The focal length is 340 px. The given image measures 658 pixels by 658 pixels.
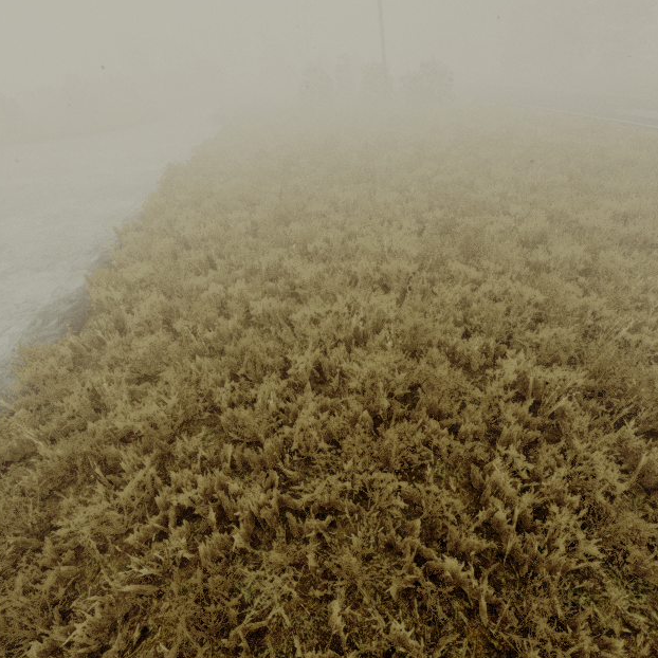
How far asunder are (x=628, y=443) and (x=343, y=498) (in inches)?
117

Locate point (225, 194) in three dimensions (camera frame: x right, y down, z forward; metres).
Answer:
(-2.78, -3.63, 9.08)

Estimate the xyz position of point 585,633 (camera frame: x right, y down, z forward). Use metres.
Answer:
(1.72, 2.03, 2.28)

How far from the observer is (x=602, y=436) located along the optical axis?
3.20 metres

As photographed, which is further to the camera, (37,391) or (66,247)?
(66,247)

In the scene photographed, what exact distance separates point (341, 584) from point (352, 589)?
279 mm

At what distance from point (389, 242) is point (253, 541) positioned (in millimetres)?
5617

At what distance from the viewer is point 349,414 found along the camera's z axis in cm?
395

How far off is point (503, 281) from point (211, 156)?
1325 centimetres

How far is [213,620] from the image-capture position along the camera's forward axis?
241 cm

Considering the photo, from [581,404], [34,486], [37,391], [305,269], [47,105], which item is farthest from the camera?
[47,105]

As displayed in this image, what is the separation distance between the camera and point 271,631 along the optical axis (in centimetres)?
260

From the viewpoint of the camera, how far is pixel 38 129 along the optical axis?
22.7 metres

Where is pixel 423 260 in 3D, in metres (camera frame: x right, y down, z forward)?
(1.79, -1.29, 6.41)

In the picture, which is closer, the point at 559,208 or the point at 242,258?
the point at 242,258

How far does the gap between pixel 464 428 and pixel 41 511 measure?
174 inches

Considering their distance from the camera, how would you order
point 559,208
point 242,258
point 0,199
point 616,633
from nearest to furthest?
point 616,633
point 242,258
point 559,208
point 0,199

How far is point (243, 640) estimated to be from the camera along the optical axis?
7.90 feet

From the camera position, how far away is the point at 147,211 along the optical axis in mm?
8569

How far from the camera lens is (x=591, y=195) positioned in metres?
7.59

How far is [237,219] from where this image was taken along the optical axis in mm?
8258

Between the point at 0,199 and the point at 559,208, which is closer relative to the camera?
the point at 559,208

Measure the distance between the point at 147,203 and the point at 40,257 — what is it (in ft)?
9.37
